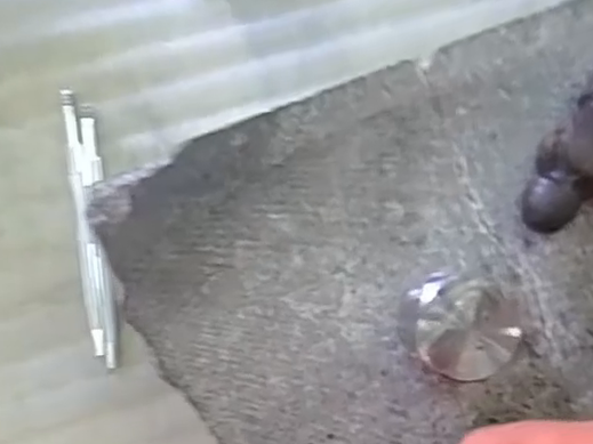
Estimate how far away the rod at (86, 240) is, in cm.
27.8
